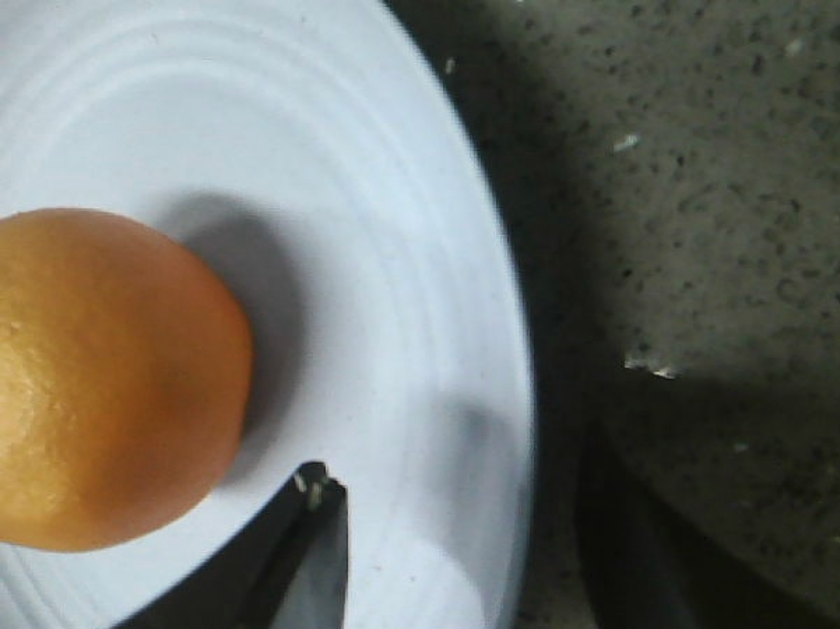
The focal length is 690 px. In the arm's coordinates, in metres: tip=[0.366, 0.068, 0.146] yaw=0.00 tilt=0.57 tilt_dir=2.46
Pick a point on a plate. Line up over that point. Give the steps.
Plate: at (284, 133)
Where the gripper would land: (485, 493)
Gap right in the picture: about -0.054 m
Gap up in the picture: about 0.076 m
Picture right, in the arm's axes = (cos(yaw), sin(yaw)) = (cos(0.00), sin(0.00)) = (1.000, 0.000)
Picture up, in the arm's axes = (-sin(yaw), cos(yaw)) = (0.000, 1.000)
Move = gap right * picture right + gap up * picture up = -0.054 * (1.000, 0.000) + 0.076 * (0.000, 1.000) = (-0.054, 0.076) m
Goal = tip + move = (0.366, 0.068) + (-0.054, 0.076) = (0.312, 0.144) m
Length of the move = sqrt((-0.054)^2 + 0.076^2) = 0.093 m
Lined up before the move (within 0.02 m)? 0.093 >= 0.02, so no
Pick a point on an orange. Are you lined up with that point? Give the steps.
Orange: at (126, 338)
Where the gripper would land: (485, 493)
Gap right in the picture: about -0.058 m
Gap up in the picture: about 0.030 m
Picture right, in the arm's axes = (cos(yaw), sin(yaw)) = (cos(0.00), sin(0.00)) = (1.000, 0.000)
Picture up, in the arm's axes = (-sin(yaw), cos(yaw)) = (0.000, 1.000)
Move = gap right * picture right + gap up * picture up = -0.058 * (1.000, 0.000) + 0.030 * (0.000, 1.000) = (-0.058, 0.030) m
Goal = tip + move = (0.366, 0.068) + (-0.058, 0.030) = (0.308, 0.098) m
Length of the move = sqrt((-0.058)^2 + 0.030^2) = 0.065 m
Lined up (within 0.02 m)? 0.065 >= 0.02, so no
